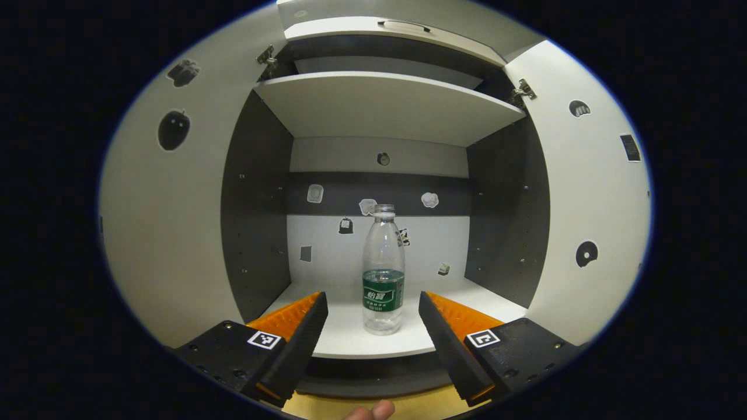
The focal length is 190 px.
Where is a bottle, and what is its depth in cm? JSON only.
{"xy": [382, 248], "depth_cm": 24.1}
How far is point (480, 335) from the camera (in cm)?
6.2
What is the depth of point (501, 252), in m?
0.331
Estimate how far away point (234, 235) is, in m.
0.200
